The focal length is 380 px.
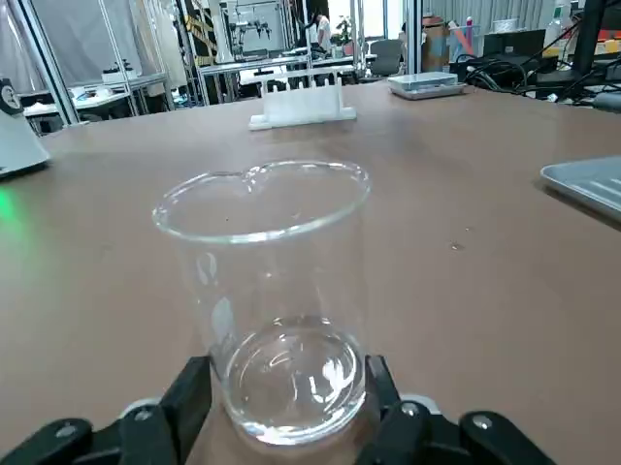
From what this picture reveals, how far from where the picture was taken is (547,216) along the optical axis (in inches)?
11.77

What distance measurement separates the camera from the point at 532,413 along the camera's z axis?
152 mm

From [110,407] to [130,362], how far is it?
2.9 cm

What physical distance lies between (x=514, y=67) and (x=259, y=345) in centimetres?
95.7

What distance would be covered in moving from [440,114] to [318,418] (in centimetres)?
67.9

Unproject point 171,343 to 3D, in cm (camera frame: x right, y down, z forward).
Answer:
(-8.0, 6.2, 21.3)

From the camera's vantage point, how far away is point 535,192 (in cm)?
34.4

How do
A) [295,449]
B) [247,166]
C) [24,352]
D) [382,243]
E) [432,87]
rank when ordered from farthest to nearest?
[432,87] → [247,166] → [382,243] → [24,352] → [295,449]

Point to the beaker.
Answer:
(280, 292)

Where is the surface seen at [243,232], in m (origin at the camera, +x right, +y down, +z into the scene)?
(-0.030, -0.001, 0.167)

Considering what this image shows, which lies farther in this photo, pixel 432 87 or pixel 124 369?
pixel 432 87

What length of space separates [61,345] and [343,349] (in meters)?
0.172

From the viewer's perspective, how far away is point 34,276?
305 mm

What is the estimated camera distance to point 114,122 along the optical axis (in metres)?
1.170

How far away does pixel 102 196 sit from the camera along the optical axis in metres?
0.485

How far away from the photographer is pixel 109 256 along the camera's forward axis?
324mm

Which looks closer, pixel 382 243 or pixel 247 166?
pixel 382 243

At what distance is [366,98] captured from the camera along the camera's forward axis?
39.20 inches
